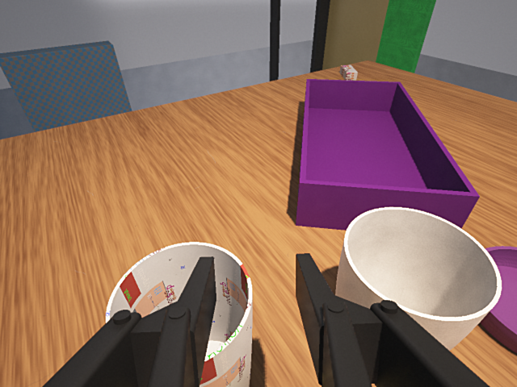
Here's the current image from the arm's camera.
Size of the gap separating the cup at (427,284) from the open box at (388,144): 6.8 centimetres
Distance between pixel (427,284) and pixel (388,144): 26.9 centimetres
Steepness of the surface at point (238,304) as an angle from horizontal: 88°
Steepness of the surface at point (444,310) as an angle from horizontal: 83°
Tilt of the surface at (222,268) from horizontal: 89°
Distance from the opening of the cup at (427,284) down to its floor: 8.7 centimetres
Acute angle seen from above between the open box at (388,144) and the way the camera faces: 9°
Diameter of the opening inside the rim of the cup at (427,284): 7.5 centimetres
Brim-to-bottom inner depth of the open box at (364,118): 5.0 centimetres
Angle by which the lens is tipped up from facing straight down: 52°
